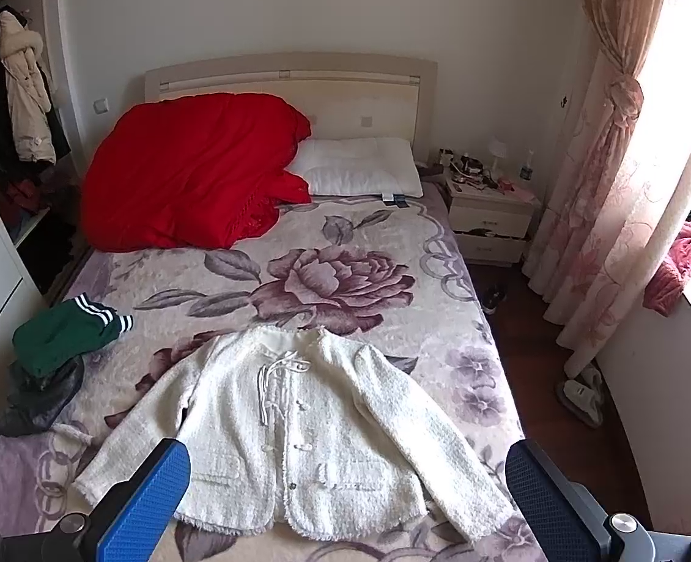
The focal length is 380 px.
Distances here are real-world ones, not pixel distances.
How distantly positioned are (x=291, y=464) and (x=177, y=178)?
0.80 meters

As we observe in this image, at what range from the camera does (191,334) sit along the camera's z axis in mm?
645

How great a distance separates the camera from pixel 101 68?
1.25 m

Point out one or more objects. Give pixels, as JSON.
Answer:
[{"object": "floor", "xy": [529, 340]}]

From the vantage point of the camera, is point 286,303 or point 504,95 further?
point 504,95

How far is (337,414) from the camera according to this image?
516 mm

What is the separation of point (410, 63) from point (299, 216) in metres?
0.84

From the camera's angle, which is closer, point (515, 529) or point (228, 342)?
point (515, 529)

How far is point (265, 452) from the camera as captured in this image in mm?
465

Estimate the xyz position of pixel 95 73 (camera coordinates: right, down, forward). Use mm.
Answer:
(-1141, -1010, 1257)

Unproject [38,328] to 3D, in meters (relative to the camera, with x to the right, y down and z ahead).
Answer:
(-0.573, 0.064, 0.525)

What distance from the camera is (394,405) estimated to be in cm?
52.6

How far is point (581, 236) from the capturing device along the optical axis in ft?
4.74

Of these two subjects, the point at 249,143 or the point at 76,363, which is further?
the point at 249,143

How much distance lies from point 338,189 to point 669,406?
138.4cm

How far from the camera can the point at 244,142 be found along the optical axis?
95.2cm

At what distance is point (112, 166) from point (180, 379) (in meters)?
0.78

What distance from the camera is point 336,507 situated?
411 mm
